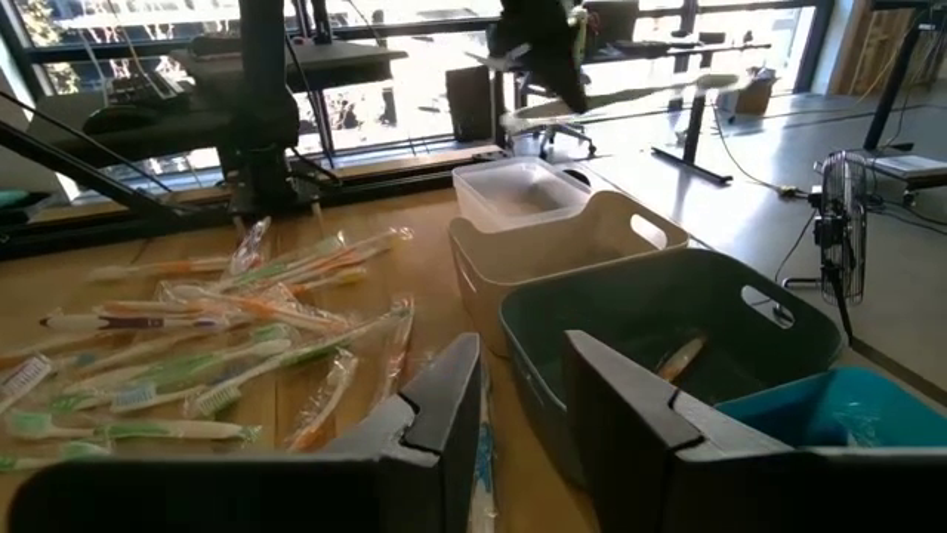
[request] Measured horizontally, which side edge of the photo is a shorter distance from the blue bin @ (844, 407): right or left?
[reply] right
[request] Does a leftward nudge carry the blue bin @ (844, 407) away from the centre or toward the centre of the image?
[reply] toward the centre
